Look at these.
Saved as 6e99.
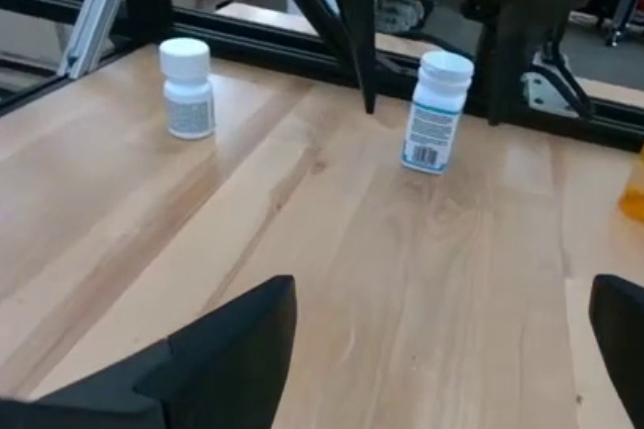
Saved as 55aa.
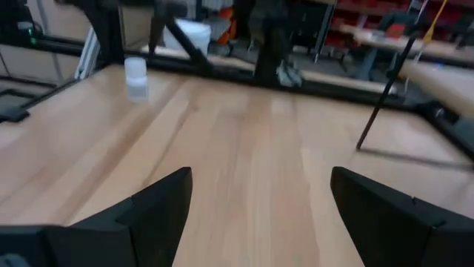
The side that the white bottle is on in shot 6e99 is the right.
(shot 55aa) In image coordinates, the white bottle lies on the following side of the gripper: left.
